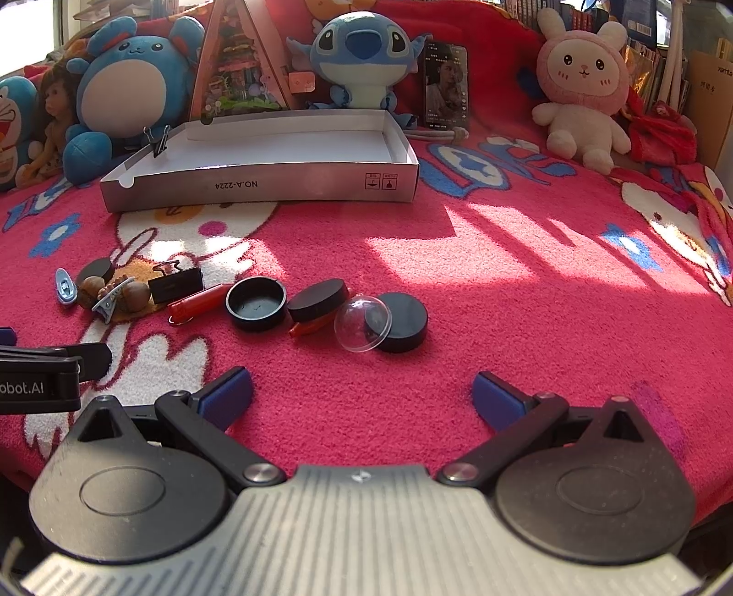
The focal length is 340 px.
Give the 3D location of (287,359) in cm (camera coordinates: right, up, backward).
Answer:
(-3.7, -3.3, -16.3)

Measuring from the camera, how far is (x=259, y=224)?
251 mm

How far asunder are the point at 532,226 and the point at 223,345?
25.3cm

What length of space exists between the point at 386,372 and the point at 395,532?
116 millimetres

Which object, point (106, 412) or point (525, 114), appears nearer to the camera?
point (106, 412)

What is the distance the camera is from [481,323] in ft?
0.601

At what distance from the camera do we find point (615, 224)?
290 millimetres

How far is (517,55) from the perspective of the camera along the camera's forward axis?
1.473 ft

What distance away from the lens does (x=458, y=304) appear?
0.195 meters

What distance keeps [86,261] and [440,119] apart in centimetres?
51.7

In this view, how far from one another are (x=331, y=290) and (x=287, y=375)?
48 mm

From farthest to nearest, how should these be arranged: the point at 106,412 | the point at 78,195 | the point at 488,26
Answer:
the point at 488,26 > the point at 78,195 > the point at 106,412

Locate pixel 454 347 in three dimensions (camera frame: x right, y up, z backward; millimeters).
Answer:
(48, -28, -172)

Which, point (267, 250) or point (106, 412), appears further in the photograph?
point (267, 250)

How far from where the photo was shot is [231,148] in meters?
0.389

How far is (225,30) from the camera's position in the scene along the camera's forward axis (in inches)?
14.00

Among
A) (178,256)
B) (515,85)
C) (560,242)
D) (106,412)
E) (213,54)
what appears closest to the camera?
(106,412)

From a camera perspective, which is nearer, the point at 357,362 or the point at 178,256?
the point at 357,362

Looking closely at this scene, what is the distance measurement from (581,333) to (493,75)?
0.501 metres

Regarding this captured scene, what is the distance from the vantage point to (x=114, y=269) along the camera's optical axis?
0.662 feet

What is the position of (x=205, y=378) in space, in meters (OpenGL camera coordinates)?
(-0.076, -0.042, -0.149)

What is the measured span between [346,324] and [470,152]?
34.0 centimetres

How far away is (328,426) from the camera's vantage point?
0.446ft
